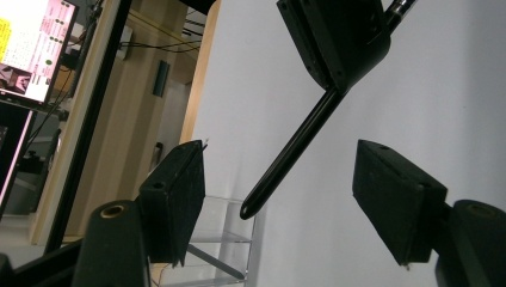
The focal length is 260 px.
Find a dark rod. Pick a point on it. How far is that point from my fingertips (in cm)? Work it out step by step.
Where the fingertips would meet: pixel (277, 158), depth: about 11.2 cm
Dark rod: pixel (315, 121), depth: about 10.4 cm
Forward = object depth - fingertip depth = 10.4 - 11.2 = -0.8 cm
Right of the fingertips: about 1.5 cm
Down from the fingertips: about -1.5 cm
Distance = sqrt(forward^2 + right^2 + down^2) = sqrt((-0.8)^2 + 1.5^2 + (-1.5)^2) = 2.3 cm
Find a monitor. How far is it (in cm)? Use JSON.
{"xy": [37, 20], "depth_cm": 142.1}
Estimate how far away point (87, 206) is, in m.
1.232
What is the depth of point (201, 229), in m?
0.247
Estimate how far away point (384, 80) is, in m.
0.219
